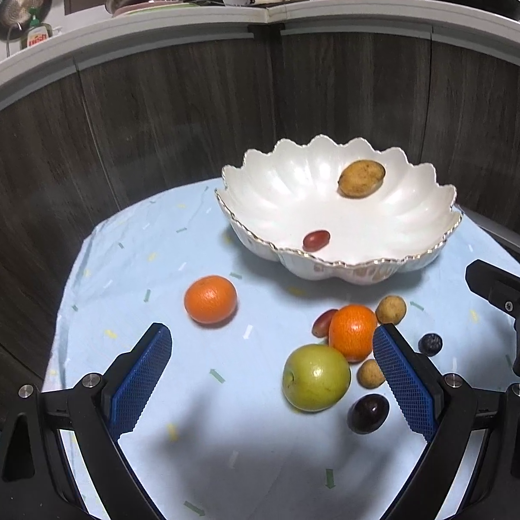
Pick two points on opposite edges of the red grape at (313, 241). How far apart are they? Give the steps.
Physical size ≈ 3.4 cm
Endpoints: (302, 246), (330, 235)
Size in the image = √((330 - 302)² + (246 - 235)²) = 30 px
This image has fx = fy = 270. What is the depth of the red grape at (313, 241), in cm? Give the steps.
Distance = focal length × physical size / size in the image = 270 × 3.4 / 30 = 30.6 cm
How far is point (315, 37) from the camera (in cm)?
42.5
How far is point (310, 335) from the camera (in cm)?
21.8
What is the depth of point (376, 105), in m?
0.442
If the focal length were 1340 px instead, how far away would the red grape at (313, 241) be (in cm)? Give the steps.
Distance = focal length × physical size / size in the image = 1340 × 3.4 / 30 = 151.9 cm
